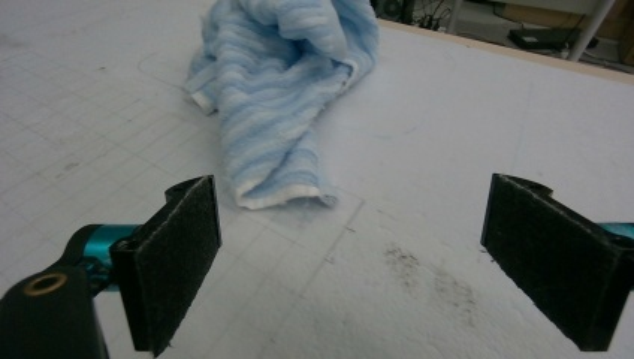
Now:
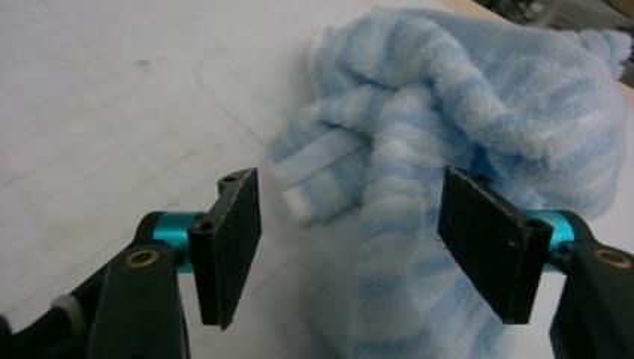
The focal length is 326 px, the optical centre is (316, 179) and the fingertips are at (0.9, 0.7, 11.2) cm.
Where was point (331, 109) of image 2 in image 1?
[210, 48]
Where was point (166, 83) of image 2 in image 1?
[119, 74]
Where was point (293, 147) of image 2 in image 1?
[193, 73]
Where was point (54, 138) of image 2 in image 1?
[50, 106]
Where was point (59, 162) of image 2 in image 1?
[55, 115]
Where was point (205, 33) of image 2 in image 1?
[142, 49]
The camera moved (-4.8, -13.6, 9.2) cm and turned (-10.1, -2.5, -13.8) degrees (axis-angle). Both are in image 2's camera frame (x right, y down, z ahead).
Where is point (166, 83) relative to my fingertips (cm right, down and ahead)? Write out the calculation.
Match in image 1: (119, 74)
Lens distortion: small
Corrected for the turn = (119, 74) rotated by (10.1, 2.5, 13.8) degrees = (161, -37)
Shift in y = -37 − 83 = -120 px
Pixels from centre = -37 − 179 = -216 px
Depth = (focal length × move down − pixels from centre × move ahead) / shift = (326 × (-13.6) − (-216) × 9.2) / (-120) = (-4433.6 − (-1987.2)) / (-120) = -2446.4 / (-120) = 20.4 cm
Right of the camera = (x − centre x) × depth / focal length = (166 − 316) × 20.4 / 326 = -9.4 cm
Down from the camera = (y − centre y) × depth / focal length = (83 − 179) × 20.4 / 326 = -6.0 cm
From the fingertips = (right, down, depth) − fingertips = (-9.4, -6.0, 20.4) − (0.9, 0.7, 11.2) = (-10.3, -6.7, 9.2) cm
Would the fingertips close on that exact spot? no
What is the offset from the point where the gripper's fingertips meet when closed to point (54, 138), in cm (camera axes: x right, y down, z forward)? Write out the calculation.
Match in image 1: (50, 106)
Lens distortion: small
Corrected for the turn = (50, 106) rotated by (10.1, 2.5, 13.8) degrees = (87, -17)
Shift in y = -17 − 138 = -155 px
Pixels from centre = -17 − 179 = -196 px
Depth = (focal length × move down − pixels from centre × move ahead) / shift = (326 × (-13.6) − (-196) × 9.2) / (-155) = (-4433.6 − (-1803.2)) / (-155) = -2630.4 / (-155) = 17.0 cm
Right of the camera = (x − centre x) × depth / focal length = (54 − 316) × 17.0 / 326 = -13.7 cm
Down from the camera = (y − centre y) × depth / focal length = (138 − 179) × 17.0 / 326 = -2.1 cm
From the fingertips = (right, down, depth) − fingertips = (-13.7, -2.1, 17.0) − (0.9, 0.7, 11.2) = (-14.6, -2.8, 5.8) cm
Would the fingertips close on that exact spot? no
